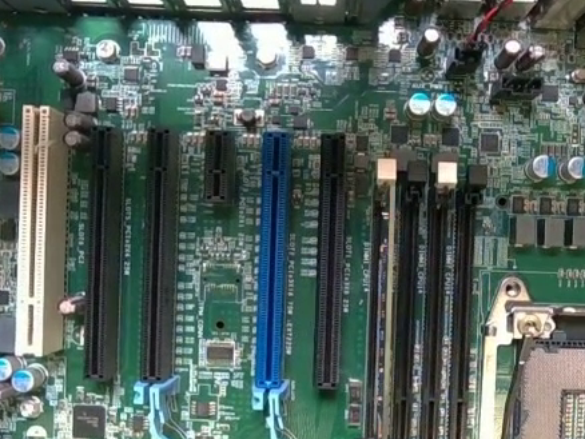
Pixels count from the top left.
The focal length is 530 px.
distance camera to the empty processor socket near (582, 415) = 7 in
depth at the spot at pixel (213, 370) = 8 in
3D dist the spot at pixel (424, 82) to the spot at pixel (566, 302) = 4 in
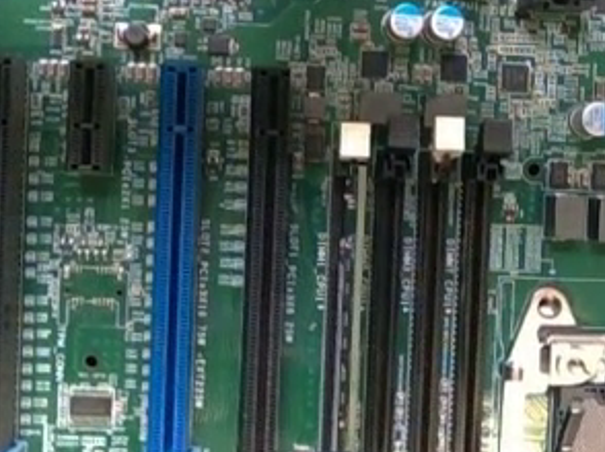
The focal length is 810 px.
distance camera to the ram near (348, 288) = 8 in
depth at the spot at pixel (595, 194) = 8 in
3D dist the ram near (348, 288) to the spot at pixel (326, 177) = 1 in
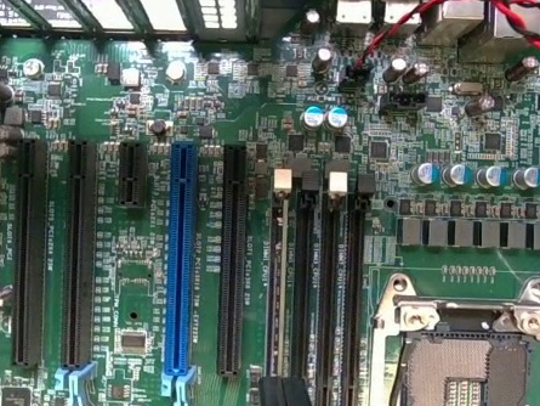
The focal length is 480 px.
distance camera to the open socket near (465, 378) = 8 in
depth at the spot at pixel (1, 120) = 7 in
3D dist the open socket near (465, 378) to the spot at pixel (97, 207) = 6 in
